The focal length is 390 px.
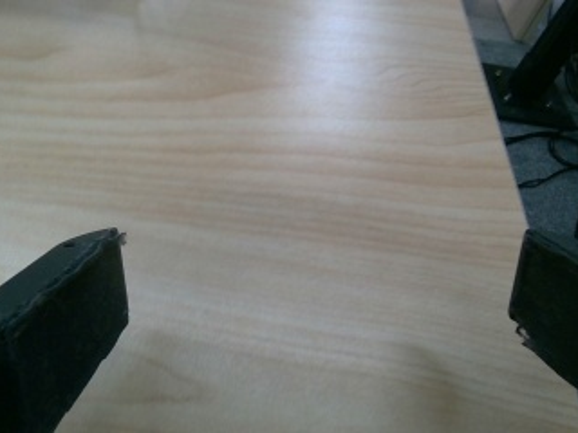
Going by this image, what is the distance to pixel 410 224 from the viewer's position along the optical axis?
0.137 metres

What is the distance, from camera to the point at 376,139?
16.1cm

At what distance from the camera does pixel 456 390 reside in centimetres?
10.6

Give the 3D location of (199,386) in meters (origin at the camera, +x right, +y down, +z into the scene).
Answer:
(-0.023, 0.044, 0.101)

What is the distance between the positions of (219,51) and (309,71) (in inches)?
1.76

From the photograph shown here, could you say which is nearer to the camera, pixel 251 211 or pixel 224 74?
pixel 251 211

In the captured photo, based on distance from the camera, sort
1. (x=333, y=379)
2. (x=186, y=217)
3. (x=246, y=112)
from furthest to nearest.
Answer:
(x=246, y=112) > (x=186, y=217) > (x=333, y=379)

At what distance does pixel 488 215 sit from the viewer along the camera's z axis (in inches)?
5.62

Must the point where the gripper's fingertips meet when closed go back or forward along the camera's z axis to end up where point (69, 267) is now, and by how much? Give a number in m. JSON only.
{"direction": "back", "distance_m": 0.045}

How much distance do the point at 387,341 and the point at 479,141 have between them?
10.0 centimetres

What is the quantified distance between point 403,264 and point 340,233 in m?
0.023

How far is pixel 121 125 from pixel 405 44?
14.7 centimetres

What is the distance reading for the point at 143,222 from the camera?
5.08 inches

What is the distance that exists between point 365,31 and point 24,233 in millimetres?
184

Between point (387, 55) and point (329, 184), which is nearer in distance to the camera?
point (329, 184)

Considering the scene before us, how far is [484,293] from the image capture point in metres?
0.124

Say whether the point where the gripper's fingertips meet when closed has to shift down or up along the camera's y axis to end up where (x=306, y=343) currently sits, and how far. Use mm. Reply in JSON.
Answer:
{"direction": "down", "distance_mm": 29}

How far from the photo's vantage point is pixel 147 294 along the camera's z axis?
11.5cm

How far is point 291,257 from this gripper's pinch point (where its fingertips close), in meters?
0.017

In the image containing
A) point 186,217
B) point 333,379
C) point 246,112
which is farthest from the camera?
point 246,112

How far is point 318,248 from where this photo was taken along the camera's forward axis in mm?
129

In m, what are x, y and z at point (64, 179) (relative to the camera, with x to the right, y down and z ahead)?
(-0.079, -0.013, 0.136)

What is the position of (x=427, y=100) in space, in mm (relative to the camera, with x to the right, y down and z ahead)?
(63, -53, 179)

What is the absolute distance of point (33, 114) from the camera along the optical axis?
153 mm

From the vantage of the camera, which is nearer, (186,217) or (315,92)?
(186,217)

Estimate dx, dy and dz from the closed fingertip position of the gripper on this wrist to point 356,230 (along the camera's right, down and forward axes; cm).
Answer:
(1.5, -0.2, 2.2)

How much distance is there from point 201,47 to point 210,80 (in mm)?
26
